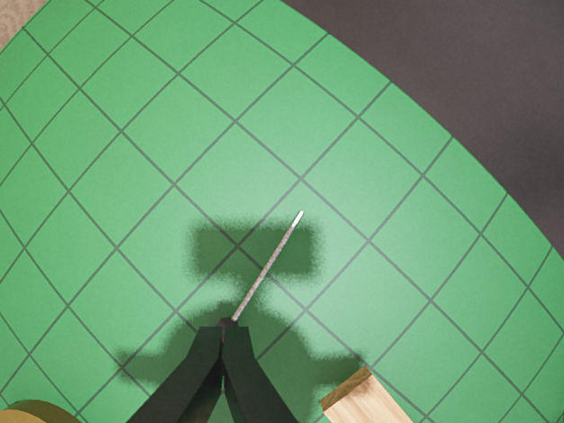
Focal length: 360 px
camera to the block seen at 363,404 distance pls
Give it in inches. 6.8 in from the camera.
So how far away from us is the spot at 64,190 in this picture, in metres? Approximately 0.206 m.
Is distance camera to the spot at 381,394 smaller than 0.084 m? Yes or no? No
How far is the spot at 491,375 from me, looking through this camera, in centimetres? It's about 19.0 cm away.
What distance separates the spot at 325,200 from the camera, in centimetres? Looks like 20.4 cm.
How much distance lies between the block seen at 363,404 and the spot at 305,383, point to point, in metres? It comes to 0.036 m.
